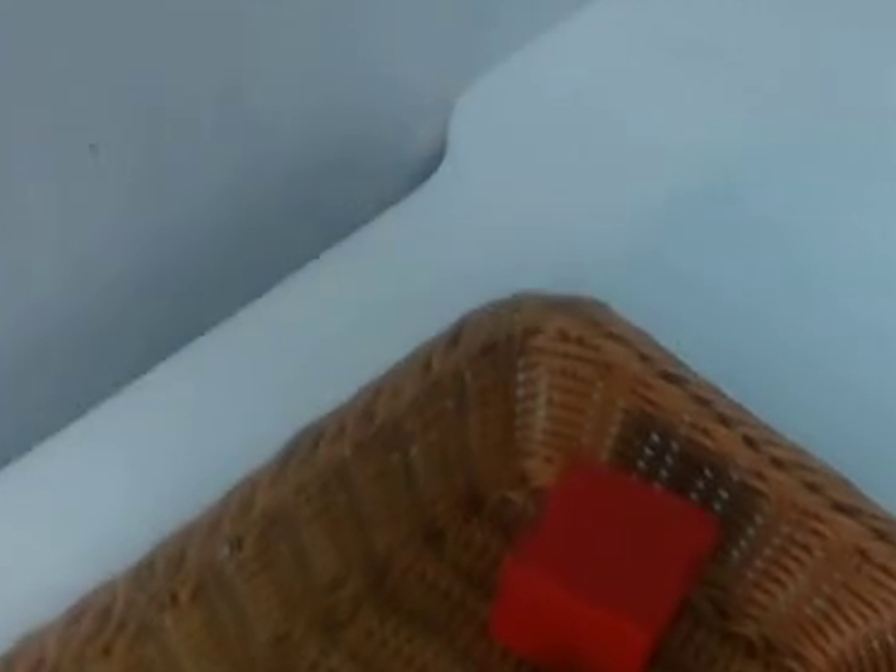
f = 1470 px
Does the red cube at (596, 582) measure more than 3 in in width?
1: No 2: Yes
1: No
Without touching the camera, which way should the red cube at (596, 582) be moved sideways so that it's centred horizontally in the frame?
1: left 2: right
1: left
